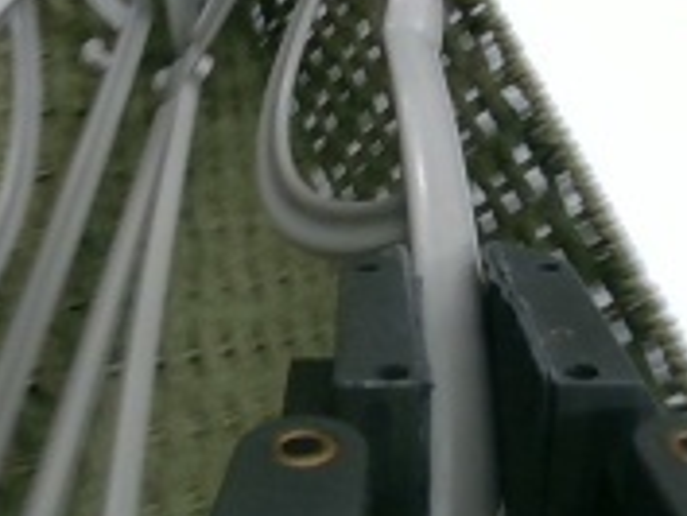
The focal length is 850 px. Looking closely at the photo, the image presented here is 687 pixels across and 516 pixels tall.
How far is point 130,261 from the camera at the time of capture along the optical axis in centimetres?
27.5

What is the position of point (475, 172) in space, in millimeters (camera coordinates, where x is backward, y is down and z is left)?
(-253, -26, -40)

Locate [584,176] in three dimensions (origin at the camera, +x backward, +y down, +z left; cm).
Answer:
(-22.3, -2.2, -6.4)

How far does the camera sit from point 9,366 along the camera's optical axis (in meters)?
0.24

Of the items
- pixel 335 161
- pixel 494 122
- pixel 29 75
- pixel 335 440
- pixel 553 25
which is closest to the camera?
pixel 335 440

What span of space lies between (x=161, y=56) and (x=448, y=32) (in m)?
0.12

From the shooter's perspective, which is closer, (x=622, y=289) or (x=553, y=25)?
(x=622, y=289)

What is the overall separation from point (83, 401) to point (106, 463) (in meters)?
0.02

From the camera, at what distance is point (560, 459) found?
7.7cm

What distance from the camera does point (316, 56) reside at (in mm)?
321

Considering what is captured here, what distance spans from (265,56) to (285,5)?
0.02m

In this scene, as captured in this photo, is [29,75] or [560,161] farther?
[29,75]

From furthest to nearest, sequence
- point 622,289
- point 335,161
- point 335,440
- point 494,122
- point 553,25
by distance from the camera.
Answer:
point 553,25, point 335,161, point 494,122, point 622,289, point 335,440

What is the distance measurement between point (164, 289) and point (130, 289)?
0.44 inches

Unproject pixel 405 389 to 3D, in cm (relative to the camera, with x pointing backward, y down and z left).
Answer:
(-7.8, 1.2, -0.6)

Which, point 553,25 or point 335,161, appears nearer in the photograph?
point 335,161

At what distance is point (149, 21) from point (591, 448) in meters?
0.28

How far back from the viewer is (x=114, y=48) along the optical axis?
308 millimetres

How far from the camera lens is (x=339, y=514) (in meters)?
0.06

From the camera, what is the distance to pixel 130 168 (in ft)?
0.97

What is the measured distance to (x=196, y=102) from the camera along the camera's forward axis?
0.31 m

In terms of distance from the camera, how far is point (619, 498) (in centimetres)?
7.3

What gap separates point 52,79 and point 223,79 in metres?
0.07
